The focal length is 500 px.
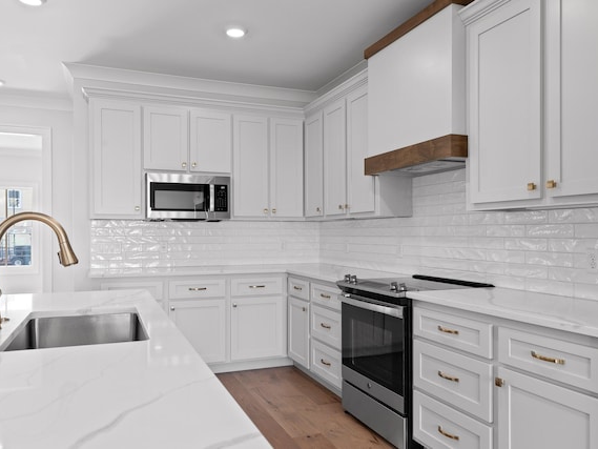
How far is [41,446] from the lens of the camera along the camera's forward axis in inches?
29.7

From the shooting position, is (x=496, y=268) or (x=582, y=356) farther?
(x=496, y=268)

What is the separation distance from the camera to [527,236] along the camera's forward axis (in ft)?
8.81

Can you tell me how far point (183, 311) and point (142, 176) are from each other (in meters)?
1.22

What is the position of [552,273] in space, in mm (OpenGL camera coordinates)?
(1272, -248, -2533)

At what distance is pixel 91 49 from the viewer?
152 inches

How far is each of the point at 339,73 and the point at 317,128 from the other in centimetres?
52

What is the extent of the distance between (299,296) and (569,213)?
2.31 metres

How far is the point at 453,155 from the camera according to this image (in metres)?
2.61

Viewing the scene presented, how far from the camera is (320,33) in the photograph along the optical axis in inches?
140

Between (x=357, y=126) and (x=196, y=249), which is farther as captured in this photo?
(x=196, y=249)

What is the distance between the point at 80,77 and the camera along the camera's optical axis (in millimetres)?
4209

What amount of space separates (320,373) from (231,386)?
0.73m

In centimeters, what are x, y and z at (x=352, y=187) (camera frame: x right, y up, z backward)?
(42, 29, -392)

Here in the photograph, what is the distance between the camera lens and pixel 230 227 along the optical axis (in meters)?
4.92

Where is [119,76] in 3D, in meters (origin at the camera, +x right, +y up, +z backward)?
(-1.56, 1.28, -4.32)

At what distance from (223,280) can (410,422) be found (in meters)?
2.10

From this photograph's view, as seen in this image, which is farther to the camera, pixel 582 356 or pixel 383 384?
pixel 383 384

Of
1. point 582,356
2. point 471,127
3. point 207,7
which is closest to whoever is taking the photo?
point 582,356

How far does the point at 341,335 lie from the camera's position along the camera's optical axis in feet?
11.5

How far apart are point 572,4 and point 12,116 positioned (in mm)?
5000

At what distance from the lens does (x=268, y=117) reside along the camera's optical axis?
477 centimetres

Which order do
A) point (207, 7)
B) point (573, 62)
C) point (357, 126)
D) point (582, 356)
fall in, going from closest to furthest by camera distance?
point (582, 356) < point (573, 62) < point (207, 7) < point (357, 126)
